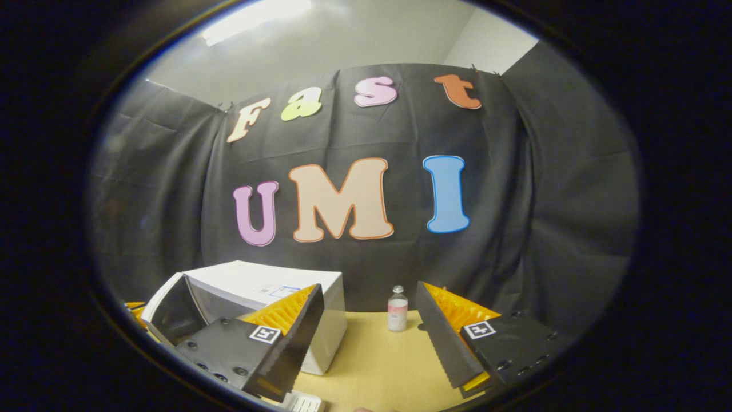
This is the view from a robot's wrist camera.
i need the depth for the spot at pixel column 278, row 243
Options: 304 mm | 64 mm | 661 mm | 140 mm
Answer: 661 mm
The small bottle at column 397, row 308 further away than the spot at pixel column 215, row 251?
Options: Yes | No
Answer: No
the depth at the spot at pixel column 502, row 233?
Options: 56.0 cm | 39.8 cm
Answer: 56.0 cm
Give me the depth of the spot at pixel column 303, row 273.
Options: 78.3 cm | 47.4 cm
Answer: 47.4 cm
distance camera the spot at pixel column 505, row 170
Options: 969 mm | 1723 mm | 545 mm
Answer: 545 mm
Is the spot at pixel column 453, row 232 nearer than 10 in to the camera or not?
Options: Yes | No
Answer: No
